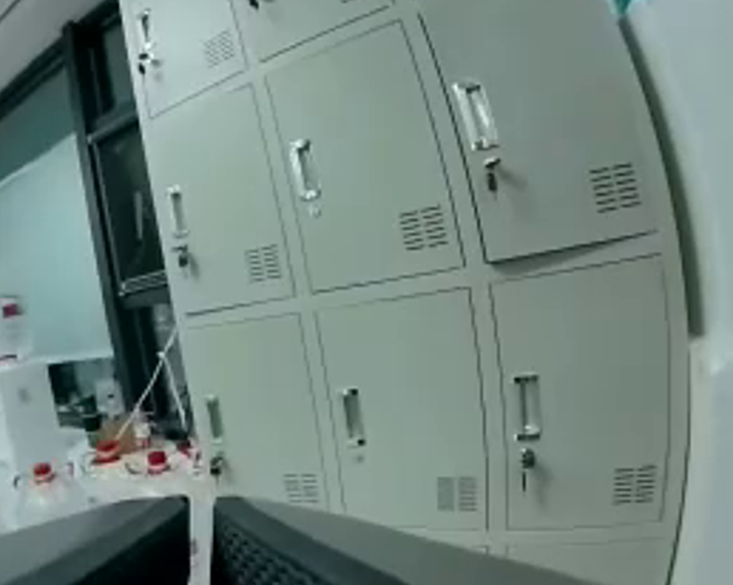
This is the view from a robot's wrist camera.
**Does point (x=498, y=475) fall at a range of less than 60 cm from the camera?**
no

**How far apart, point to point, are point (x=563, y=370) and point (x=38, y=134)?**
273.1 cm

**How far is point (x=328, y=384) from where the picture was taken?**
78.2 cm

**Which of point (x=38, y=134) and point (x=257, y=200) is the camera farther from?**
point (x=38, y=134)

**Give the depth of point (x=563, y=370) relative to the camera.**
68.8 cm

